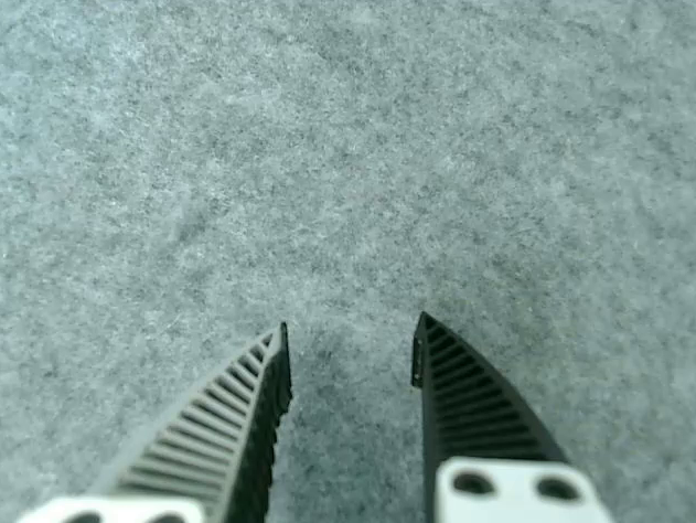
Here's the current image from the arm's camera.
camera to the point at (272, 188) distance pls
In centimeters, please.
17.4 centimeters
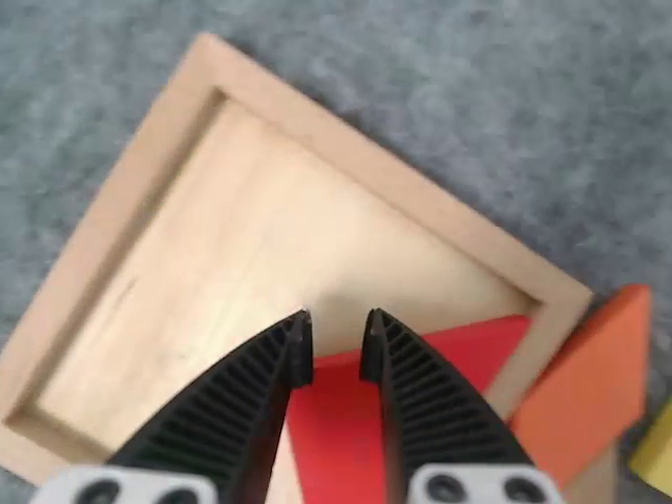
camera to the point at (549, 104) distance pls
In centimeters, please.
13.7 centimeters
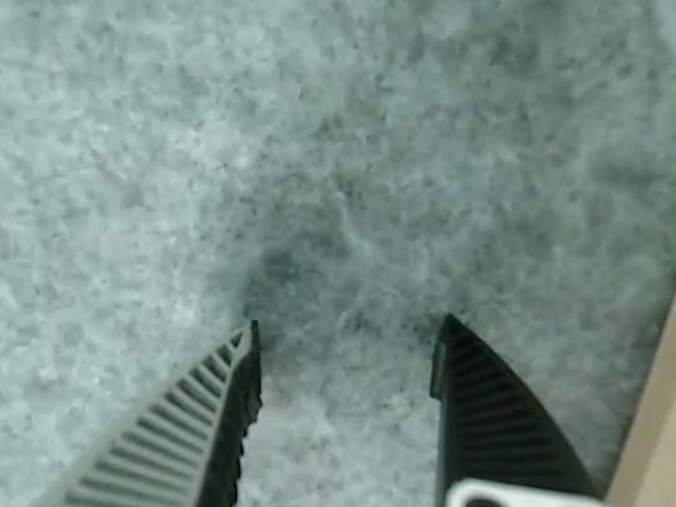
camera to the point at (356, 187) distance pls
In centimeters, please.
10.3 centimeters
